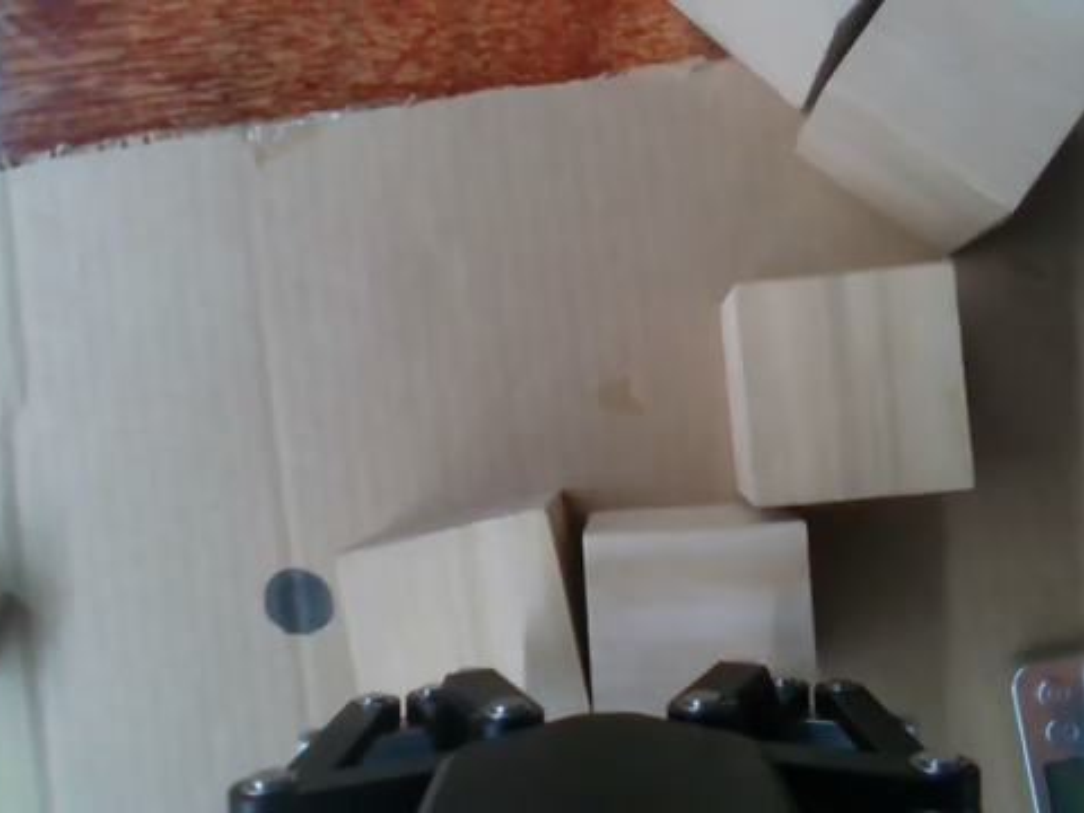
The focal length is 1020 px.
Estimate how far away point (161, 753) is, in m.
0.334
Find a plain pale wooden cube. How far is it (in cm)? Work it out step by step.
Position in the image: (838, 342)
Endpoints: (835, 276), (856, 497)
Apparent size = √((856 − 835)² + (497 − 276)²) = 222 px
Real size ≈ 5.9 cm
Distance = focal length × real size / apparent size = 1020 × 5.9 / 222 = 27.1 cm
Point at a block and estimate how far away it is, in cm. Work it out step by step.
Position in the image: (698, 586)
Endpoints: (587, 616), (810, 602)
Apparent size = √((810 − 587)² + (616 − 602)²) = 223 px
Real size ≈ 6.0 cm
Distance = focal length × real size / apparent size = 1020 × 6.0 / 223 = 27.4 cm
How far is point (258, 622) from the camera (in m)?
0.334
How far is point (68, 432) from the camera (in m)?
0.335
